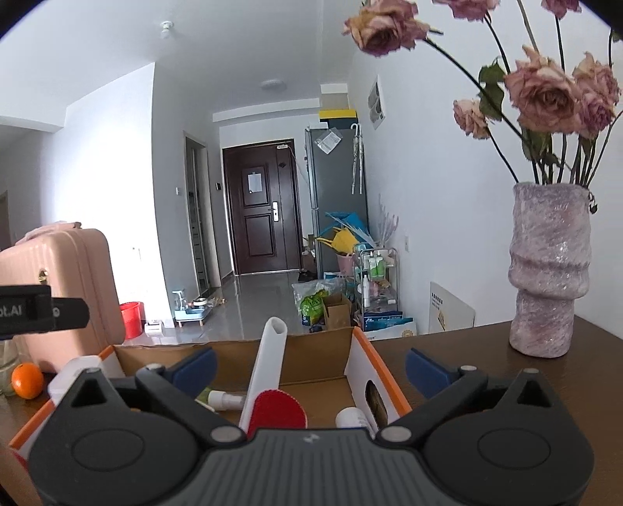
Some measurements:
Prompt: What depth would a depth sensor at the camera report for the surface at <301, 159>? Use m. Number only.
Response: 4.30

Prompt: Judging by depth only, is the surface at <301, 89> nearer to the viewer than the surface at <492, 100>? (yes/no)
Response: No.

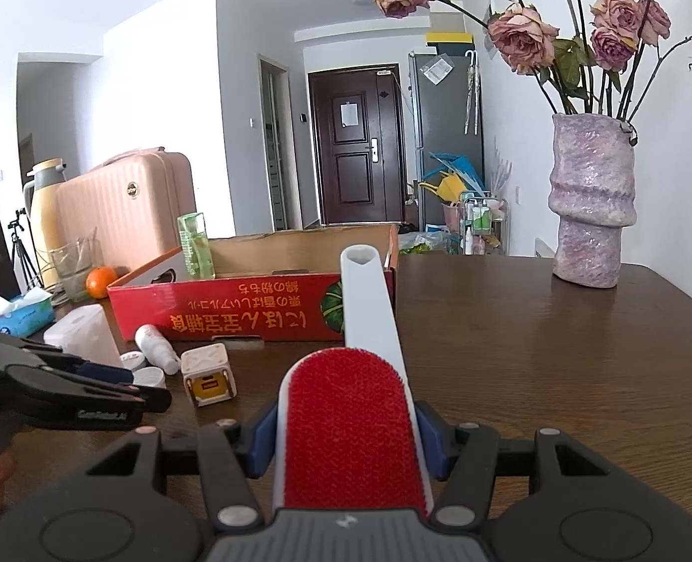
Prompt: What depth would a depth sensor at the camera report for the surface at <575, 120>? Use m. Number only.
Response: 0.39

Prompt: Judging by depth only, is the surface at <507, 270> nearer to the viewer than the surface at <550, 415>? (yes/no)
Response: No.

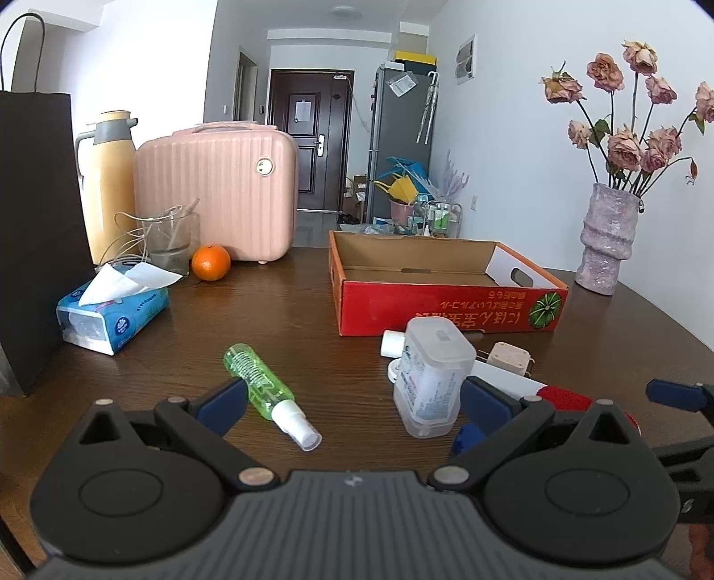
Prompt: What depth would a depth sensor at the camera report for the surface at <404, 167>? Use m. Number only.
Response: 2.56

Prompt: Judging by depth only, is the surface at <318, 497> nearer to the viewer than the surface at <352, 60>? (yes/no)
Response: Yes.

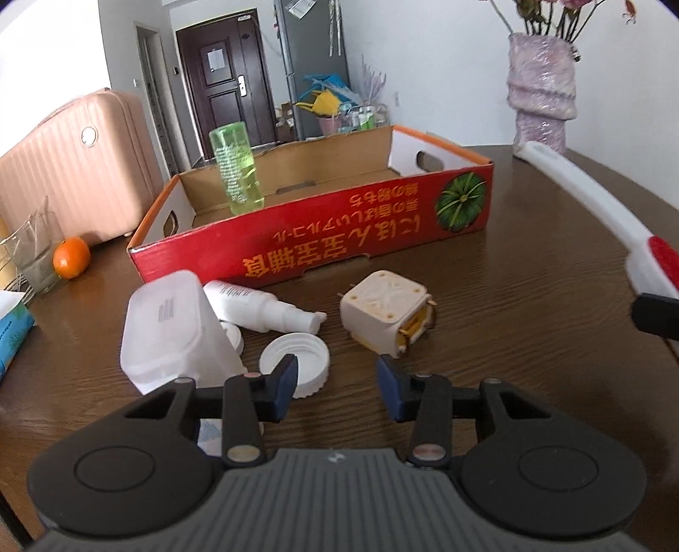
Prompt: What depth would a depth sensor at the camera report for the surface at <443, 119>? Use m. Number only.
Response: 1.19

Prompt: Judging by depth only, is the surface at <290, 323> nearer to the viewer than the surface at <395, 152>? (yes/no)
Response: Yes.

